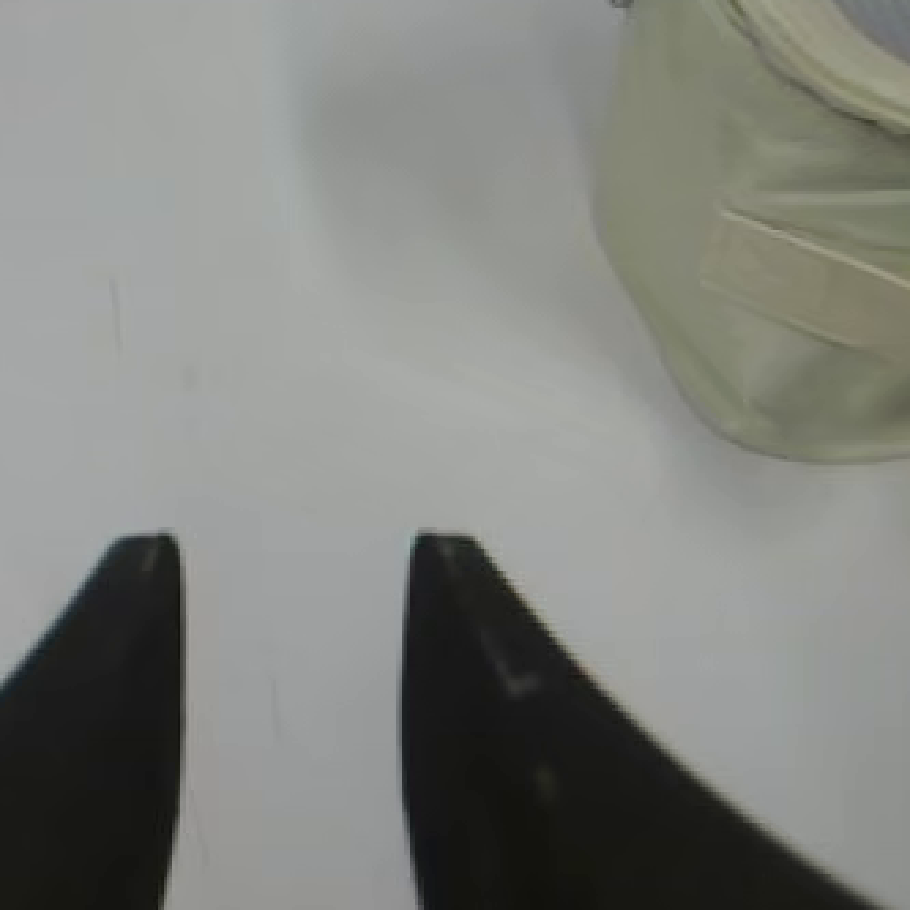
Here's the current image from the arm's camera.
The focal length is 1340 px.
the bag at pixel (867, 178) left or right of hand: Right
lens-to-bag distance: 316 mm
